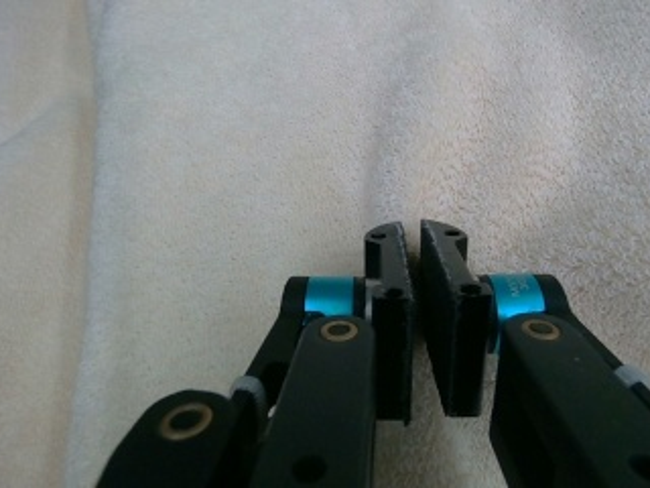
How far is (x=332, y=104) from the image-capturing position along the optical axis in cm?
17.4

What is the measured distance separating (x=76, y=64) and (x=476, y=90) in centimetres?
19.2

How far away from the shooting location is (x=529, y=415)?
0.06 m

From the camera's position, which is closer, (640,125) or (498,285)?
(498,285)

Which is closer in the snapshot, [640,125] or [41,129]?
[640,125]

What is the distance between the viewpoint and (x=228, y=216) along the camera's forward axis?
0.17 metres

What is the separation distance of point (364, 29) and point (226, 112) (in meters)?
0.07

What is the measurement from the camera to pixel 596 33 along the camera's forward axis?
14.6 centimetres

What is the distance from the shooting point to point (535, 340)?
0.213 ft

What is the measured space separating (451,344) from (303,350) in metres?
0.03

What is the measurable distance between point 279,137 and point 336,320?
4.60 inches

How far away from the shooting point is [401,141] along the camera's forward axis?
156mm

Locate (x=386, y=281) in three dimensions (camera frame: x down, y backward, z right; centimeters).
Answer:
(0.7, -8.3, 1.2)

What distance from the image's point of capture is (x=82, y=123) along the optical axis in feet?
0.70

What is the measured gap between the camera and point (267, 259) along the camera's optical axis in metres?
0.16

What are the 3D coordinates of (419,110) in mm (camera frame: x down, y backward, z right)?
(-48, -157, 34)

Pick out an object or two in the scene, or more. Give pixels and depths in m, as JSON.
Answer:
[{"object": "towel", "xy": [545, 133], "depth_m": 0.142}]

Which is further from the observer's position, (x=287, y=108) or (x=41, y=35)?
(x=41, y=35)
